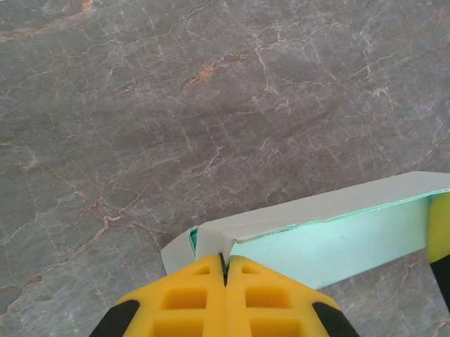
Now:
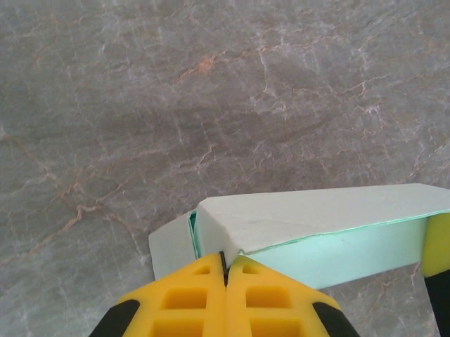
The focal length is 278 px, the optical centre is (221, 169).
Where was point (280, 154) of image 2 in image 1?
[287, 148]
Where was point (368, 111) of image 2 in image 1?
[376, 93]
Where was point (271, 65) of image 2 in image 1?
[269, 63]
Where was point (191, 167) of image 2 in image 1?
[202, 171]
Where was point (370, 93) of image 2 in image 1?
[376, 75]
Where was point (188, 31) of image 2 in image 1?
[186, 44]
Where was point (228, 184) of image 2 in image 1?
[239, 183]
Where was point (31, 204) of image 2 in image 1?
[65, 219]
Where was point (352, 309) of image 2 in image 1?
[375, 292]
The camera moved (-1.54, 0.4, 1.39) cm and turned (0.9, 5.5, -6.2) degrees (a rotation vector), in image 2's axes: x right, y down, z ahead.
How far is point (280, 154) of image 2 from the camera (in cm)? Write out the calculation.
Same point in image 1: (287, 148)
Lens distortion: small
Without the rotation = (287, 148) rotated by (-0.9, -5.5, 6.2) degrees = (261, 158)
Disparity in x = 261 - 280 = -19 px
Pixels from centre = 261 - 221 = 40 px
Depth = (focal length * move right - pixels from centre * move ahead) / disparity = (278 * (-1.54) - 40 * 1.39) / (-19) = (-428.12 - 55.6) / (-19) = -483.72 / (-19) = 25.5 cm
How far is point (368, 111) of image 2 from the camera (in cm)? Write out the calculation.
Same point in image 1: (376, 93)
Lens distortion: small
Without the rotation = (376, 93) rotated by (-0.9, -5.5, 6.2) degrees = (349, 116)
Disparity in x = 349 - 368 = -19 px
Pixels from centre = 349 - 221 = 128 px
Depth = (focal length * move right - pixels from centre * move ahead) / disparity = (278 * (-1.54) - 128 * 1.39) / (-19) = (-428.12 - 177.92) / (-19) = -606.04 / (-19) = 31.9 cm
